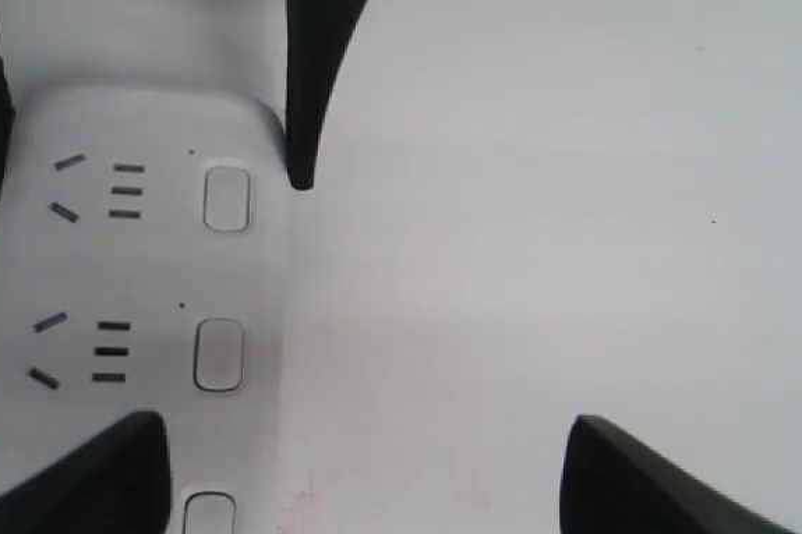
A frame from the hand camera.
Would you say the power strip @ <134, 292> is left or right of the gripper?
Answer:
Easy: left.
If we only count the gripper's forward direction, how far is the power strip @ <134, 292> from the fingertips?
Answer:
Approximately 6.2 cm.
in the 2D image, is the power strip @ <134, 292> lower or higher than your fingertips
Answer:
In the 2D image, the power strip @ <134, 292> appears higher than the fingertips.
